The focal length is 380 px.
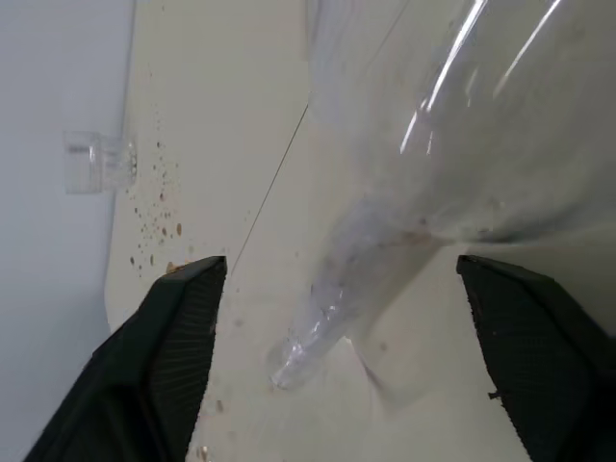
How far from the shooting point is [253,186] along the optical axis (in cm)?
22.9

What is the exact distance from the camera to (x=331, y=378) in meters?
0.168

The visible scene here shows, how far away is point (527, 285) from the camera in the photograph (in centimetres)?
7.4

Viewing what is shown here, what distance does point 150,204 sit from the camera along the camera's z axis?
42.9 cm

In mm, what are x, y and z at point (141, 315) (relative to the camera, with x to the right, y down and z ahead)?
(-29, 14, 66)

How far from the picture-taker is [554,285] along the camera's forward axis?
73 mm

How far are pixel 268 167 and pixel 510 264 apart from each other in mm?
147

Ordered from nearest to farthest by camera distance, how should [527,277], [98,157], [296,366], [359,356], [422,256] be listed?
[527,277] → [422,256] → [359,356] → [296,366] → [98,157]

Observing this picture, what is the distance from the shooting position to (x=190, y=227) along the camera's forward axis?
33.0 centimetres

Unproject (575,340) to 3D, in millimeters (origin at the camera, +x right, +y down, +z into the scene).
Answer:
(44, 18, 62)

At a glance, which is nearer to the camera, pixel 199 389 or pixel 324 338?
pixel 199 389

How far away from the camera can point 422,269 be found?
118 mm

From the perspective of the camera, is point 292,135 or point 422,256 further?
point 292,135

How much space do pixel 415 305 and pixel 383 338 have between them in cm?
2.4

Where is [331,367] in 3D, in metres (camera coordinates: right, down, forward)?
(0.011, 0.059, 0.167)

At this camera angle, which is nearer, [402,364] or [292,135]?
[402,364]

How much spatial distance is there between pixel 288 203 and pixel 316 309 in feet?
0.187

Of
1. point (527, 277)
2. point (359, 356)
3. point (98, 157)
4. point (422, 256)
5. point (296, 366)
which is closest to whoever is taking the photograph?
point (527, 277)

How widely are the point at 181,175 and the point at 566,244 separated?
0.313 m

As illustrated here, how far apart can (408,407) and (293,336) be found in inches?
2.90

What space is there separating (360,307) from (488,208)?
66 mm

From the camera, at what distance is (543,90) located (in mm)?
97

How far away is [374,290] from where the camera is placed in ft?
0.457
